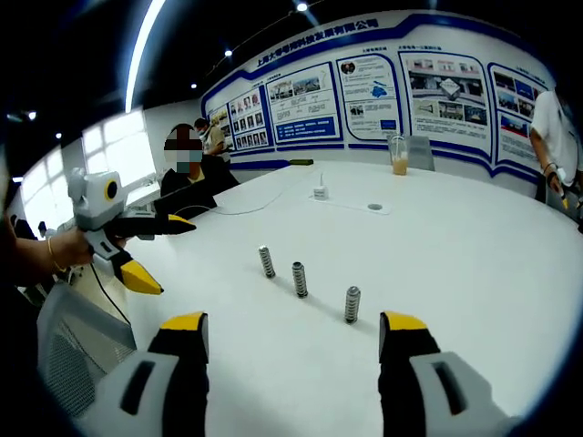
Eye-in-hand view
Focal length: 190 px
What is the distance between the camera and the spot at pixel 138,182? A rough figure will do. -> About 3.22 m from the camera.
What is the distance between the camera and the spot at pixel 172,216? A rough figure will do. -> About 0.25 m from the camera.
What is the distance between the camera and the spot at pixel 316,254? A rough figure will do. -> About 0.35 m from the camera.
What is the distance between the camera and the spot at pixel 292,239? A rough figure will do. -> About 0.40 m from the camera.
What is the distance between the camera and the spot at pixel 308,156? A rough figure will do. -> About 2.64 m from the camera.
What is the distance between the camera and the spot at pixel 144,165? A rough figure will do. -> About 3.24 m from the camera.
